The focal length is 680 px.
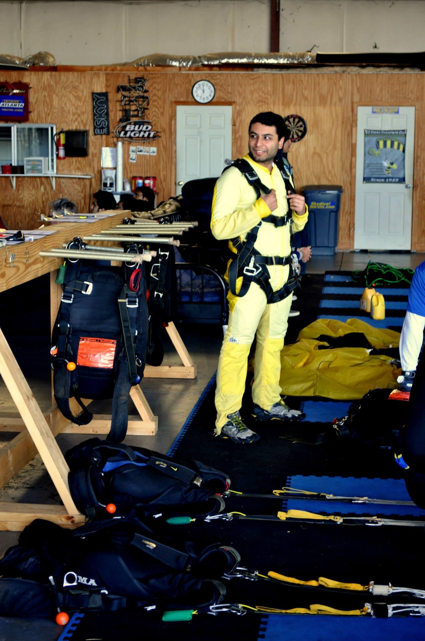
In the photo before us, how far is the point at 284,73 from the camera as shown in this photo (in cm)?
1185

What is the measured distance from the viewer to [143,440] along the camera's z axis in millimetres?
3838

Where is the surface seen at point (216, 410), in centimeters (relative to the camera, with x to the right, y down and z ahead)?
(2, 57, 433)

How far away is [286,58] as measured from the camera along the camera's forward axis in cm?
1167

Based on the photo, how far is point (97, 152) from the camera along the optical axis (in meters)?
12.3

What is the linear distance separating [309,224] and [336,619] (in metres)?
9.78

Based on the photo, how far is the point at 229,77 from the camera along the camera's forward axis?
11.9 metres

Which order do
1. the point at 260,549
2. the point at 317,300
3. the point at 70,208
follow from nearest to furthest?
the point at 260,549, the point at 70,208, the point at 317,300

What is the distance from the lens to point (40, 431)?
2895mm

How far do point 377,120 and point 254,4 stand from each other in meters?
3.31

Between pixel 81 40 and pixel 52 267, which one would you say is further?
pixel 81 40

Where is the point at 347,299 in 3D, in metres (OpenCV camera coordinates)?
(1.57, -0.25, 7.96)

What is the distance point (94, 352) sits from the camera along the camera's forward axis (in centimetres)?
323

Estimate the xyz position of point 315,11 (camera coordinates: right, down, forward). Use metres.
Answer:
(1.94, -5.78, 12.78)

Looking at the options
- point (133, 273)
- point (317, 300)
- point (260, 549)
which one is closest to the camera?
point (260, 549)

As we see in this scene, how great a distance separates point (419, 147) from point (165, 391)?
9010 millimetres

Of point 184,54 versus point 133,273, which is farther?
point 184,54

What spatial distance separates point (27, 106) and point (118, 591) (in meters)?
11.3

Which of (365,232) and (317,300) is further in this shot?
(365,232)

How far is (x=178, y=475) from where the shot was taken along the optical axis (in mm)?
3051

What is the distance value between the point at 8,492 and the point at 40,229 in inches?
52.9

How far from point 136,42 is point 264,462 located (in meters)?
11.4

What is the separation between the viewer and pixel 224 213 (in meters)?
3.62
